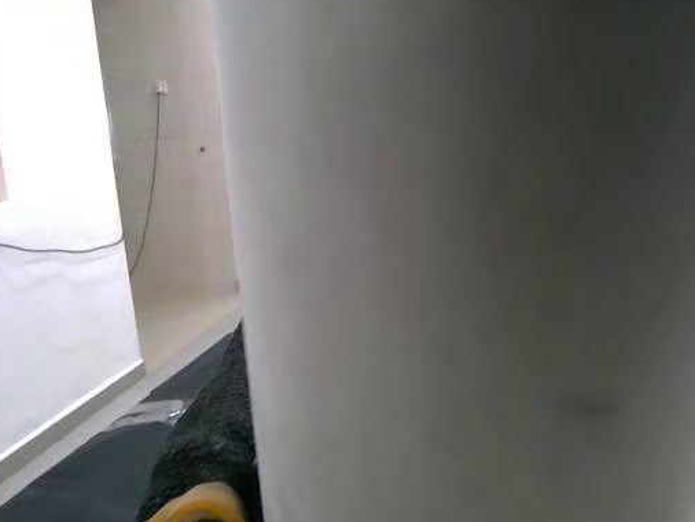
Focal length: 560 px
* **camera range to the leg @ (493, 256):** 0.051 meters
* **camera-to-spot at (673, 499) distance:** 0.060 meters
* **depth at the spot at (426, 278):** 0.053 meters
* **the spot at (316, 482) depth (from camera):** 0.064 meters
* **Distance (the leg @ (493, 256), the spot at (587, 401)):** 0.018 meters
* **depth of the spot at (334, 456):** 0.062 meters
